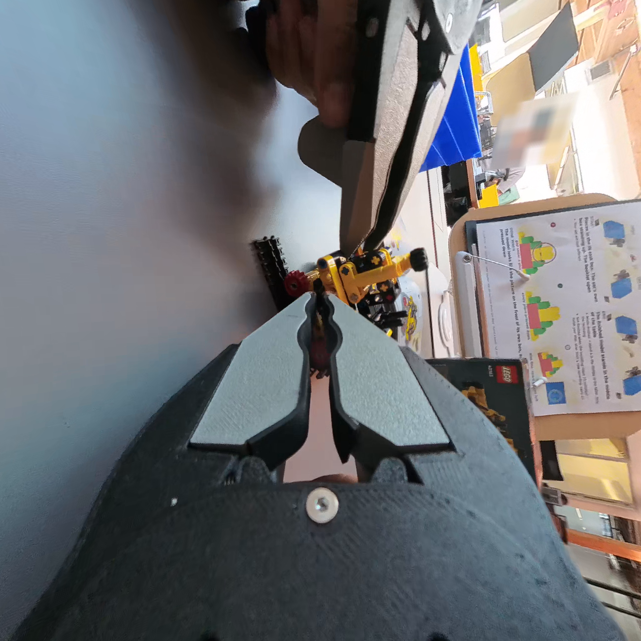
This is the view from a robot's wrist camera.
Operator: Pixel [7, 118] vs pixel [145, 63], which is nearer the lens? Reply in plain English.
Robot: Between pixel [7, 118] and pixel [145, 63], the one more in the foreground is pixel [7, 118].
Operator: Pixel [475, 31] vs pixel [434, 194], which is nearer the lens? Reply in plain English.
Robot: Between pixel [475, 31] and pixel [434, 194], the one more in the foreground is pixel [434, 194].
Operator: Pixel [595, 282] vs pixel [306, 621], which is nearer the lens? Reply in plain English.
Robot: Between pixel [595, 282] and pixel [306, 621], the one more in the foreground is pixel [306, 621].
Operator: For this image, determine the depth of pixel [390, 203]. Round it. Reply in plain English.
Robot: Pixel [390, 203] lies at roughly 17 cm from the camera.
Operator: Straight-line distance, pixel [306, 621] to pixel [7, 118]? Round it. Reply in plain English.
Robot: The distance from pixel [306, 621] to pixel [7, 118] is 15 cm.
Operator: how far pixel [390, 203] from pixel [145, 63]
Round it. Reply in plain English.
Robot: distance from pixel [390, 203] to pixel [145, 63] is roughly 14 cm
